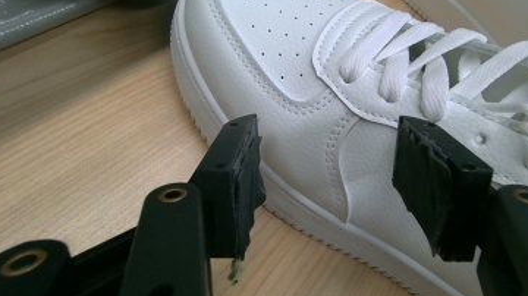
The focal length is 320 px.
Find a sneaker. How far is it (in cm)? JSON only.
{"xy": [299, 54], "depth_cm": 12.5}
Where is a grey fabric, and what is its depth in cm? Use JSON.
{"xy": [34, 2], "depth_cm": 15.4}
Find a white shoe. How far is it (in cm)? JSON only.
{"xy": [519, 0], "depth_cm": 22.5}
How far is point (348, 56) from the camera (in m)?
0.118
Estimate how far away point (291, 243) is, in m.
0.153
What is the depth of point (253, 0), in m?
0.134
